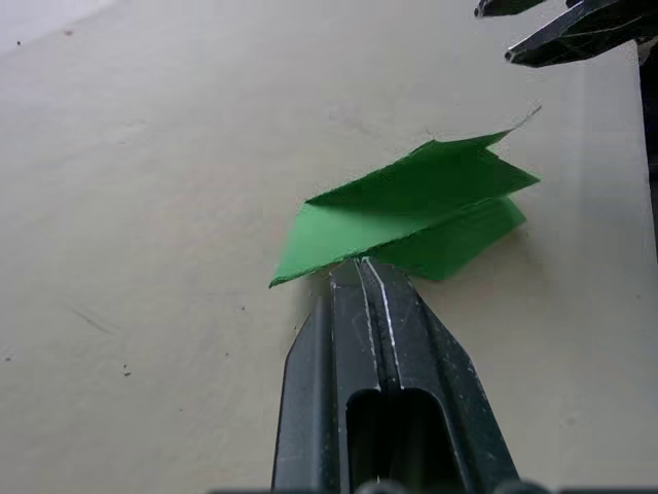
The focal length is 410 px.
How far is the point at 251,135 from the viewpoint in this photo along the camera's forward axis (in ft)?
0.666

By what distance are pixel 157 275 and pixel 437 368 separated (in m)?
0.119

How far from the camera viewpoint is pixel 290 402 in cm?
6.2

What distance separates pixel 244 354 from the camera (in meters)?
0.141

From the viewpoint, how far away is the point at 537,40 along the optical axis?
0.167 m

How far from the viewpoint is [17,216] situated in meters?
0.147

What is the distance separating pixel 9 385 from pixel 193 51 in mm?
187

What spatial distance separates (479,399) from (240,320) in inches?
4.08

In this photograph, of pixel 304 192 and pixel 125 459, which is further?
pixel 304 192

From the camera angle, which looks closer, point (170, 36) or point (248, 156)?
point (248, 156)

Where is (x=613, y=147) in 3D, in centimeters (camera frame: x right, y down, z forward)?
(20.1, -6.9, 28.3)

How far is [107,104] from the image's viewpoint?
189 mm

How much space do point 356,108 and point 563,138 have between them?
0.148 m

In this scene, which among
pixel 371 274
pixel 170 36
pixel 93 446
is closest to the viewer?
pixel 371 274

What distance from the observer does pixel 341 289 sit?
74 mm

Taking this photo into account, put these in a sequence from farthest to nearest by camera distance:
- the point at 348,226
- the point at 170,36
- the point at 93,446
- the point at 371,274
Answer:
the point at 170,36 → the point at 348,226 → the point at 93,446 → the point at 371,274

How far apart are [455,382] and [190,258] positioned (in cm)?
12.1

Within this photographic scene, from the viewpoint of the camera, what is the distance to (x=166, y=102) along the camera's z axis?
20.0 cm

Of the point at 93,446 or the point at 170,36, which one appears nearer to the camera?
the point at 93,446

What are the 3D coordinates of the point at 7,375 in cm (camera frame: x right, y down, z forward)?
(-9.6, 3.8, 11.9)

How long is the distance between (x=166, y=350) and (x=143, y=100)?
128mm

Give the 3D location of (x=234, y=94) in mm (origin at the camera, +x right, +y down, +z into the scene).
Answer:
(-51, -81, 217)

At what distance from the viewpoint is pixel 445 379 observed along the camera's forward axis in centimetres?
6.1
